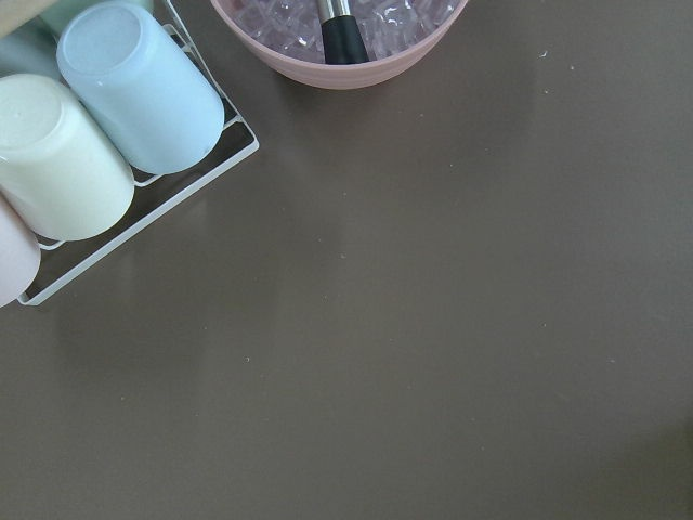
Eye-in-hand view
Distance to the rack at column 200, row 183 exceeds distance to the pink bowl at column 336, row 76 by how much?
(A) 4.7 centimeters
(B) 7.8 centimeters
B
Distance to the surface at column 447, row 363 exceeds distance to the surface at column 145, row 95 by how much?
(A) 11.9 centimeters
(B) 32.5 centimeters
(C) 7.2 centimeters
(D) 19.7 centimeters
A
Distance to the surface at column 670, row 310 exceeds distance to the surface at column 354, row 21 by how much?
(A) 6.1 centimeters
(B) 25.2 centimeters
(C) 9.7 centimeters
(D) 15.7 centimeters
A
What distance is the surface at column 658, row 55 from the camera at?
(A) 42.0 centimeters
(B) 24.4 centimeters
A
